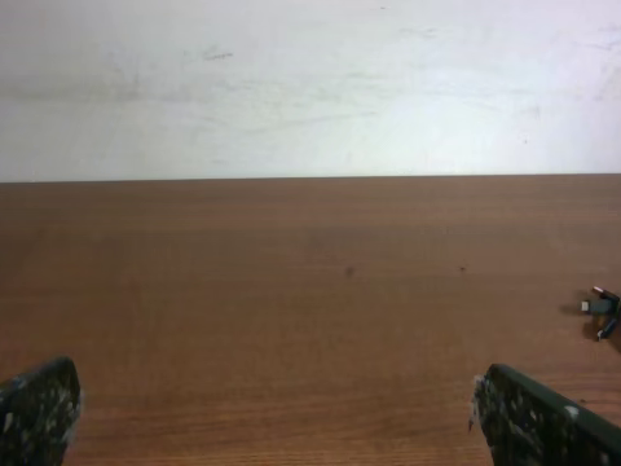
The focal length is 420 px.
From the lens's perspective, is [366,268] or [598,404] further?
[366,268]

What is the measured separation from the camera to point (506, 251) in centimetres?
47.0

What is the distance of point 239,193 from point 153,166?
0.14 meters

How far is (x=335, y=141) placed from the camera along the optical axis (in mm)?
612

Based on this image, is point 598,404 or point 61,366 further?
point 598,404

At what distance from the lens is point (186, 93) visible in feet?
1.83

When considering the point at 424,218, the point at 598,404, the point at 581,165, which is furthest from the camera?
the point at 581,165

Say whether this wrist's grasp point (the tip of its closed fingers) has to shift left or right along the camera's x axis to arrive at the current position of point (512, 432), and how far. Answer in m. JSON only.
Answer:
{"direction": "right", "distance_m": 0.047}

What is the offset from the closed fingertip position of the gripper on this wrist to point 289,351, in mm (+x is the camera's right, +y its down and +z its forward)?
(-11, 59, 234)

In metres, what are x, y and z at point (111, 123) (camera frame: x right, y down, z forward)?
(-0.274, -0.151, 0.564)

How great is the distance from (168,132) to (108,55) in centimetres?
12.1

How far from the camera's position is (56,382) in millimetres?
82

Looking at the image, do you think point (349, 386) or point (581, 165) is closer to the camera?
point (349, 386)

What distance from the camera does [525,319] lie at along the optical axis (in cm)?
37.5

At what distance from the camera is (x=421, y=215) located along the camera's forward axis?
53.9cm

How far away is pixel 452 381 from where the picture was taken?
31.2cm

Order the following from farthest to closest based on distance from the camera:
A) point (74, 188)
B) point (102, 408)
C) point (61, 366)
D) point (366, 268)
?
point (74, 188) > point (366, 268) > point (102, 408) > point (61, 366)

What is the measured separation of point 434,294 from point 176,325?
0.23m

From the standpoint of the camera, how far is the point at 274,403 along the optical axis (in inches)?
11.28

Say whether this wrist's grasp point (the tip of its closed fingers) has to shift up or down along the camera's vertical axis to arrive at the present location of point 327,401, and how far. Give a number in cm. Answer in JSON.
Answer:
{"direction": "down", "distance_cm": 8.2}

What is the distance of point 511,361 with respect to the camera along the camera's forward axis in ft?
1.08

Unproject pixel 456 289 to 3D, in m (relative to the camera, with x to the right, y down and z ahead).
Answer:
(0.138, 0.054, 0.408)

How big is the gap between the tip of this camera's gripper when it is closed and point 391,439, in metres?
0.21

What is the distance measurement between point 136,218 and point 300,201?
20.9 cm

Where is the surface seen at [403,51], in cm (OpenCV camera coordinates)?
(12.2, -24.1, 56.2)

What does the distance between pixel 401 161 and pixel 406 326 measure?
0.34m

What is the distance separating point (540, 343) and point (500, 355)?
0.135 ft
